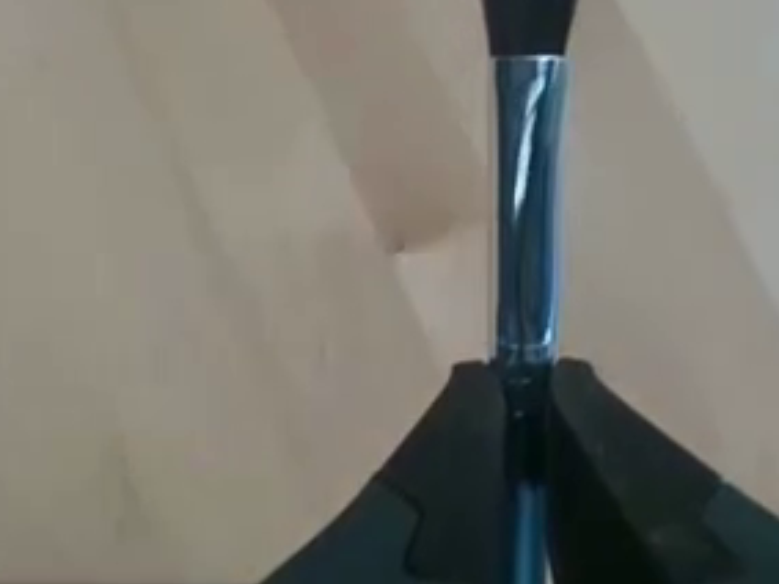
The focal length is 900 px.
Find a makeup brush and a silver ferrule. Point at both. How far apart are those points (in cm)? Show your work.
Makeup brush: at (524, 359), depth ≈ 10.3 cm
Silver ferrule: at (532, 81), depth ≈ 10.4 cm
Gap in the image plane ≈ 3.2 cm
Depth gap = 10.4 - 10.3 = 0.1 cm
Total distance = √(gap in the image plane² + depth gap²) = √(3.2² + 0.1²) = 3.2 cm
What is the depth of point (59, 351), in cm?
24.2
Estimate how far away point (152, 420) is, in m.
0.25
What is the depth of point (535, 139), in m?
0.10
